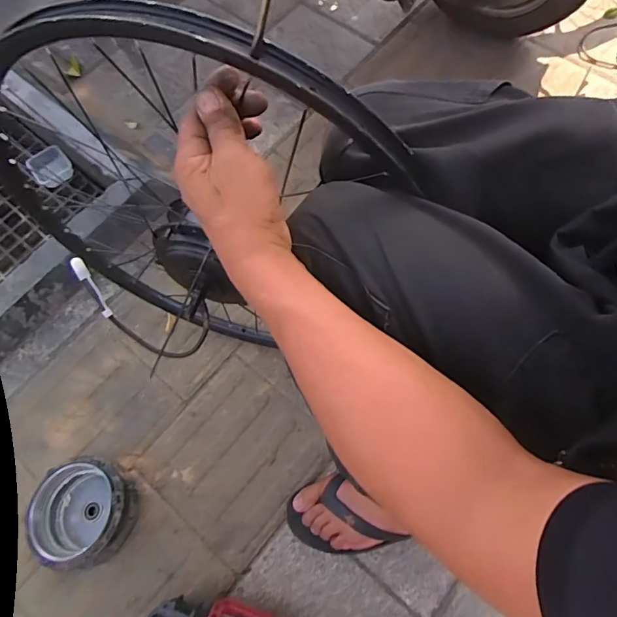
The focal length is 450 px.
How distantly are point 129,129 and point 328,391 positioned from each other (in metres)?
0.935

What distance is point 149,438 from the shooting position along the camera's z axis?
0.757 metres

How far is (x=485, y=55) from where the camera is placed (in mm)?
1066

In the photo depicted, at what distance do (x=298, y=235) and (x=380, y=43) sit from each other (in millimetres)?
910

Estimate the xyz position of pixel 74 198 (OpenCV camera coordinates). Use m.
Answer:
(-0.522, -0.245, 0.995)

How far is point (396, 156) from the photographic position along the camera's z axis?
0.356 metres

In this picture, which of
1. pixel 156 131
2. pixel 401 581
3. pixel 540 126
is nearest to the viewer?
pixel 540 126

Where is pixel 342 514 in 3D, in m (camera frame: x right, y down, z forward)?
(0.050, 0.297, 0.645)

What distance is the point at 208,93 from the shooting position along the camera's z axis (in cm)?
32.7

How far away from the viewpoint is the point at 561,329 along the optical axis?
309 mm

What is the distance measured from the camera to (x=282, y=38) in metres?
1.079

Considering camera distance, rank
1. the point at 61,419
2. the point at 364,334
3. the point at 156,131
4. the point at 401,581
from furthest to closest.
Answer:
the point at 156,131 → the point at 61,419 → the point at 401,581 → the point at 364,334

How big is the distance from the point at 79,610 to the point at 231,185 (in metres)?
0.687

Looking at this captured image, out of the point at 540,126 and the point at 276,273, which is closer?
the point at 276,273

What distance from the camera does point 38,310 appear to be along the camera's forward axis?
81.8 centimetres

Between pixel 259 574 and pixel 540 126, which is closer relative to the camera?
pixel 540 126

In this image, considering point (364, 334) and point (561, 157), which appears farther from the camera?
point (561, 157)

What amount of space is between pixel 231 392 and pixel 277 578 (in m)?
0.296

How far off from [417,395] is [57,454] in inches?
27.77

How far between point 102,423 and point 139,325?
18.1 cm

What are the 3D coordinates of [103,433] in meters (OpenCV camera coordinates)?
(-0.346, 0.211, 0.754)

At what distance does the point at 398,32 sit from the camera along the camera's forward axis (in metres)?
1.059

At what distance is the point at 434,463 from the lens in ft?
0.783
